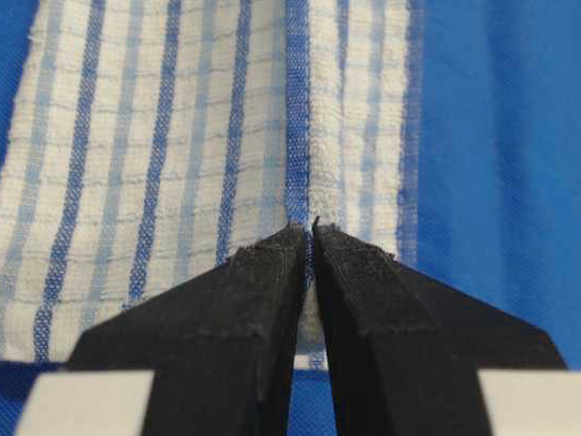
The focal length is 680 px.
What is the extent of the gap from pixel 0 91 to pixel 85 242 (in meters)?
0.065

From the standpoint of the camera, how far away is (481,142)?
0.254m

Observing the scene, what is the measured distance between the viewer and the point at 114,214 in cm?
22.0

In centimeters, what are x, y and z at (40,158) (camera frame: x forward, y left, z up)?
(22.2, 8.2, 1.9)

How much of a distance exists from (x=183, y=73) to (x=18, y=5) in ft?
0.221

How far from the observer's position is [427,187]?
9.70 inches

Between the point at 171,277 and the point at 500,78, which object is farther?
the point at 500,78

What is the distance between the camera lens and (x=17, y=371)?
0.207 metres

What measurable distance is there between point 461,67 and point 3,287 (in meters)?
0.181

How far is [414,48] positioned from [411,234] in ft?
0.243

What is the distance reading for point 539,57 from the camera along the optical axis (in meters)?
0.269

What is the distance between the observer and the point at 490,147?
254 mm

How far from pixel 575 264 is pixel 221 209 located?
12.7 cm

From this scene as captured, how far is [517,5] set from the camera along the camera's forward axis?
0.902 feet

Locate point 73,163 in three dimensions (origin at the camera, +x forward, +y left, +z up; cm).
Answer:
(22.5, 7.2, 1.8)

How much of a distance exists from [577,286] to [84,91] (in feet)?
0.603

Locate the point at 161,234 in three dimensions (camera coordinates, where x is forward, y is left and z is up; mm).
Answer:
(215, 41, -5)

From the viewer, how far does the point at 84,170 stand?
225 mm

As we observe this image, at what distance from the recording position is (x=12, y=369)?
207 mm
